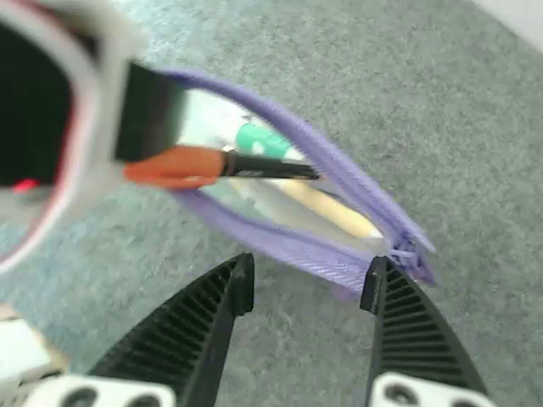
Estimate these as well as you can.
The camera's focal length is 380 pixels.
Quick one: pixel <392, 393> or pixel <432, 188>, which is farther out from the camera?
pixel <432, 188>
Quick one: pixel <277, 55> or pixel <48, 324>, which is farther out from the camera?
pixel <277, 55>
What's the z-distance of pixel <529, 247> from the camera?
33.3 cm
What's the distance to pixel <454, 90> from the camera position?
36.5 cm
Given 20 cm, is pixel <463, 204> nearer the camera than that? Yes or no?
no
Please give distance of pixel <463, 204> from pixel <529, 247>.
6.6 cm
